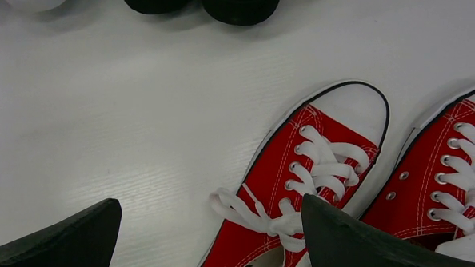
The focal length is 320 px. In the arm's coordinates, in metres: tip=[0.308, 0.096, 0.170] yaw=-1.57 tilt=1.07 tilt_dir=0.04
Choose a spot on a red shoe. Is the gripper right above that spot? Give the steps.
Red shoe: pixel (257, 249)
Where the gripper would land: (224, 213)
Offset right in the image ≈ 0.025 m
Offset up in the image ≈ -0.026 m
Image right, in the arm's axes = (cos(yaw), sin(yaw)) = (cos(-1.57), sin(-1.57)) = (0.001, -1.000)
Image up, in the arm's axes = (-sin(yaw), cos(yaw)) = (1.000, 0.001)
Move = offset right × image right + offset up × image up = 0.025 × (0.001, -1.000) + (-0.026) × (1.000, 0.001) = (-0.026, -0.025) m
New position = tip + move = (0.308, 0.096) + (-0.026, -0.025) = (0.282, 0.071) m
Length of the move = √((-0.026)² + (-0.025)²) = 0.036 m
Lined up (within 0.02 m)? 0.036 ≥ 0.02, so no
